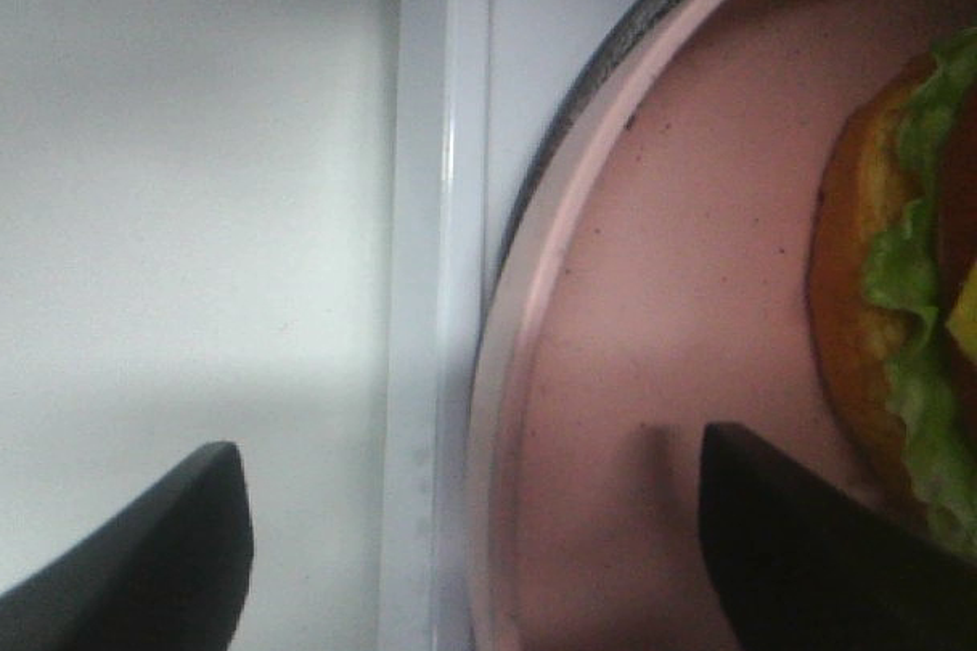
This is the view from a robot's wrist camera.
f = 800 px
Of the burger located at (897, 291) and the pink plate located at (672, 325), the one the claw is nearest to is the pink plate.
